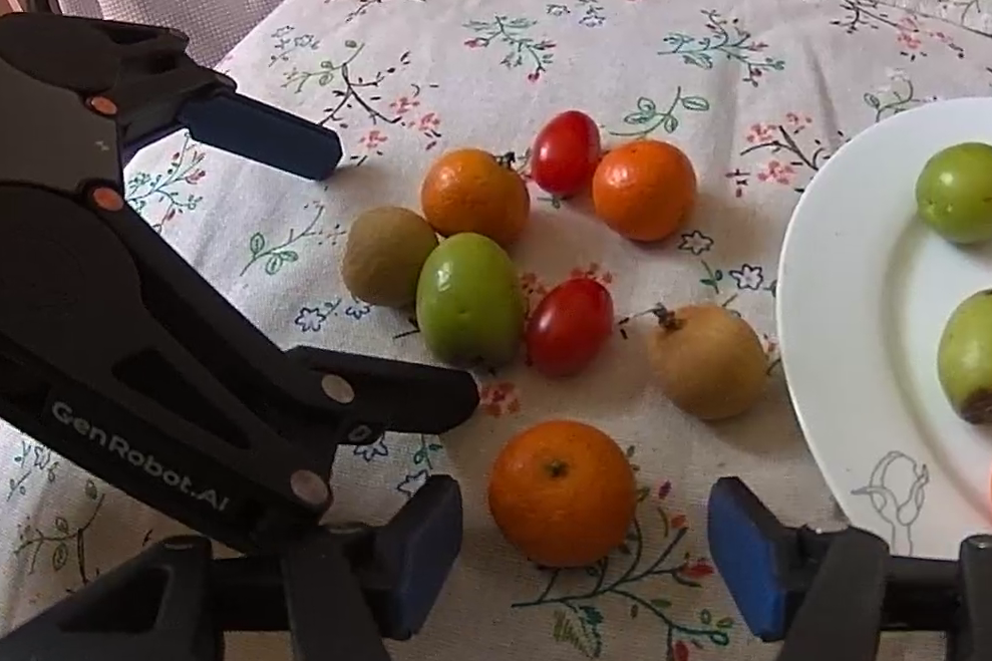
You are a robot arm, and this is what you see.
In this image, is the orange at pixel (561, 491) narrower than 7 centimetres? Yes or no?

Yes.

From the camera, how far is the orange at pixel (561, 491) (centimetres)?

15 centimetres.

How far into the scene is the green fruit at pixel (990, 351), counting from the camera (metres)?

0.15 metres.

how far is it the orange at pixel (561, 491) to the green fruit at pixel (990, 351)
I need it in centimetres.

10 centimetres.

